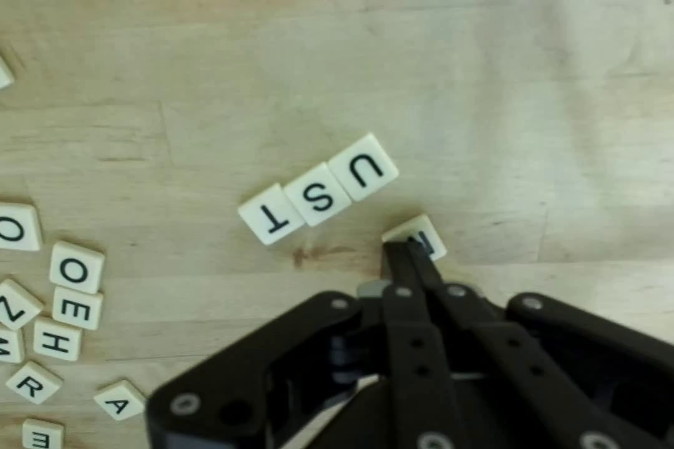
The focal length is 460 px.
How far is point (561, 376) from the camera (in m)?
0.09
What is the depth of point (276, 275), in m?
0.18
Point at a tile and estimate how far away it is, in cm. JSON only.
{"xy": [362, 167], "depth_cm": 15.8}
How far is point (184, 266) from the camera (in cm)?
18.4
